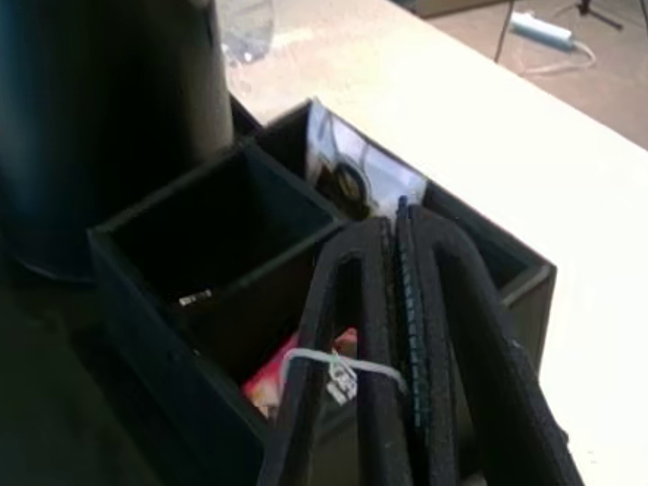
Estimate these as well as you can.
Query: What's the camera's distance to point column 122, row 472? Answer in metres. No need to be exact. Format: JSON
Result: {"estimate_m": 0.38}
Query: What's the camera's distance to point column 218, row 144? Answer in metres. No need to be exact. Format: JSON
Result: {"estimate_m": 0.49}
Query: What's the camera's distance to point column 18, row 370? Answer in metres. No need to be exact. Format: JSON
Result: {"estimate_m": 0.43}
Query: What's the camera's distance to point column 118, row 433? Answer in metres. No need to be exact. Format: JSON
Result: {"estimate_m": 0.39}
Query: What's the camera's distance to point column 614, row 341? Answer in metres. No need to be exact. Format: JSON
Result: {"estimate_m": 0.44}
